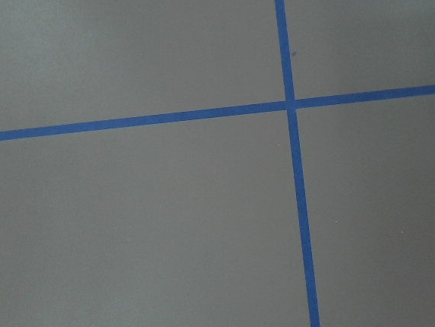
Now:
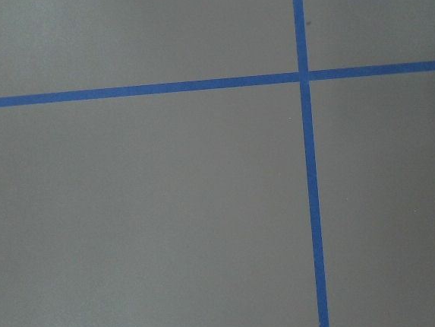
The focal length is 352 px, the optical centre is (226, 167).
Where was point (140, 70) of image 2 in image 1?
[134, 102]
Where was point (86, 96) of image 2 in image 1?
[82, 129]
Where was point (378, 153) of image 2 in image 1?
[365, 176]
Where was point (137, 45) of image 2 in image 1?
[130, 79]
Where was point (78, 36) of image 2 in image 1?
[74, 71]
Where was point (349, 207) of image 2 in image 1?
[339, 230]
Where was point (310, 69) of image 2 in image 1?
[296, 98]
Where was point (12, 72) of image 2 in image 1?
[11, 107]
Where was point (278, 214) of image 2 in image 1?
[270, 239]
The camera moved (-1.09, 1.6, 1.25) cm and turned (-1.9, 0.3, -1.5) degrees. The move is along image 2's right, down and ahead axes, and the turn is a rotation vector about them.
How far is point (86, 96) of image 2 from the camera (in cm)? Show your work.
In image 1: (82, 129)
Lens distortion: small
Without the rotation = (82, 129) rotated by (1.9, -0.3, 1.5) degrees = (80, 113)
Disparity in y = 113 − 96 = 17 px
Pixels from centre = 113 − 167 = -54 px
Depth = (focal length × move down − pixels from centre × move ahead) / disparity = (352 × 1.6 − (-54) × 1.25) / 17 = (563.2 − (-67.5)) / 17 = 630.7 / 17 = 37.1 cm
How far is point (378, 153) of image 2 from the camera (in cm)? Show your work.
In image 1: (365, 176)
Lens distortion: small
Without the rotation = (365, 176) rotated by (1.9, -0.3, 1.5) degrees = (363, 168)
Disparity in x = 363 − 378 = -15 px
Pixels from centre = 363 − 226 = 137 px
Depth = (focal length × move right − pixels from centre × move ahead) / disparity = (352 × (-1.09) − 137 × 1.25) / (-15) = (-383.68 − 171.25) / (-15) = -554.93 / (-15) = 37.0 cm
